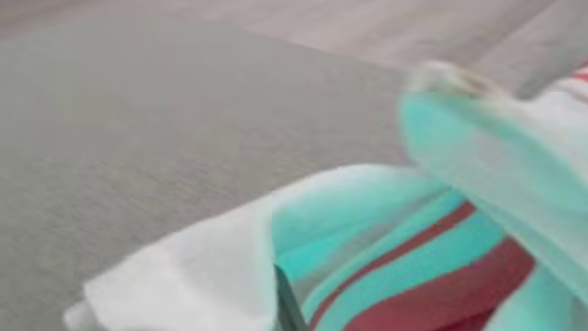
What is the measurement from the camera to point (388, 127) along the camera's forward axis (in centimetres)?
29.3

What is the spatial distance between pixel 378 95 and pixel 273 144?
0.317 ft

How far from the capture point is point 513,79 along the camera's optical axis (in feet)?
3.994

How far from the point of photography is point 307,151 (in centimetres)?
26.4

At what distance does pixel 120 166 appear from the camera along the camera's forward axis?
0.822ft

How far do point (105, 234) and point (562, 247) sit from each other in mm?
170

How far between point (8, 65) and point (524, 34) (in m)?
1.370

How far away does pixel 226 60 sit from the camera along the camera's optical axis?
380 mm

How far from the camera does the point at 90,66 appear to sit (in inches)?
14.46

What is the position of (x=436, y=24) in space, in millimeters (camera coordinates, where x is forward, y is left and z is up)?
(1503, -383, 379)

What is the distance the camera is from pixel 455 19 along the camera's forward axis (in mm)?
1544

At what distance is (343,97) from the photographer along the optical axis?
32.8 centimetres

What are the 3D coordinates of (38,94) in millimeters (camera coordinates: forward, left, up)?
(325, 167, 47)

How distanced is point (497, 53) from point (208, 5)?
2.762 feet

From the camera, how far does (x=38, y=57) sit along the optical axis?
391 mm

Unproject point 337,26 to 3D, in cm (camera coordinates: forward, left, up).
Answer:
(149.3, -11.4, 37.9)

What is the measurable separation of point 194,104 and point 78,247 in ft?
0.435

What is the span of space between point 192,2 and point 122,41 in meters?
1.329
